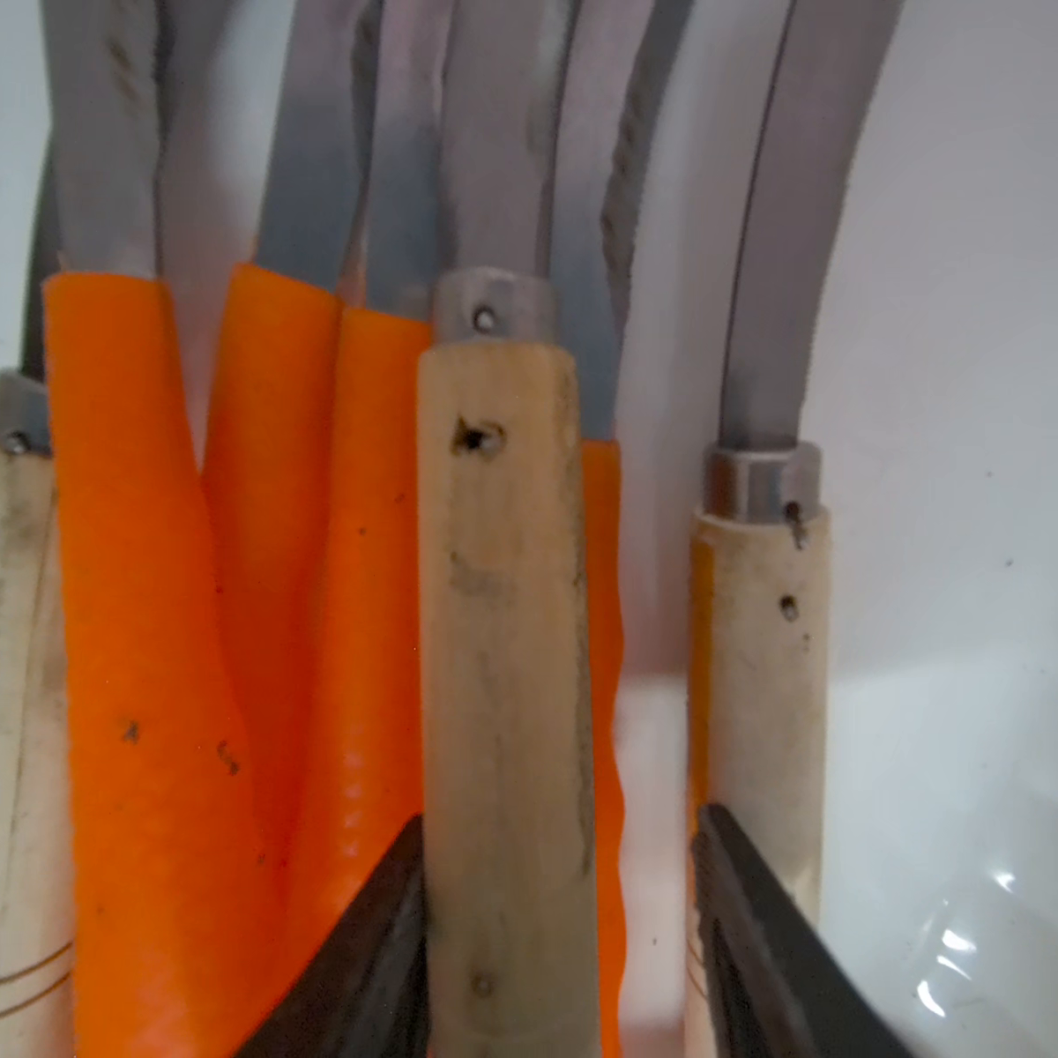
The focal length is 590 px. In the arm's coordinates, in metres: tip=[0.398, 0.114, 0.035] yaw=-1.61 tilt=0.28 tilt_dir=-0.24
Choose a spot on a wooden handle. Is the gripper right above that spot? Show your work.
Wooden handle: at (502, 594)
Spot straight below the gripper: (575, 852)
Offset right in the picture ≈ -0.010 m
Offset up in the picture ≈ 0.047 m
Picture right, in the arm's axes = (cos(yaw), sin(yaw)) = (cos(-1.61), sin(-1.61)) = (-0.039, -0.999)
Picture up, in the arm's axes = (-sin(yaw), cos(yaw)) = (0.999, -0.039)
Move = offset right * picture right + offset up * picture up = -0.010 * (-0.039, -0.999) + 0.047 * (0.999, -0.039) = (0.047, 0.008) m
Target = tip + move = (0.398, 0.114) + (0.047, 0.008) = (0.445, 0.122) m
Length of the move = sqrt(0.047^2 + 0.008^2) = 0.048 m
Lined up (within 0.02 m)? 0.048 >= 0.02, so no
